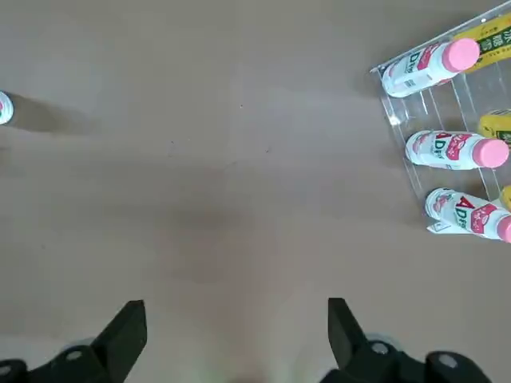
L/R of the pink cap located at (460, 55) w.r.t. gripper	right
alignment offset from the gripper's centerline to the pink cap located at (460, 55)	0.273 m to the right, 0.204 m up
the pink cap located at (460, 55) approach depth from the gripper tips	0.270 m
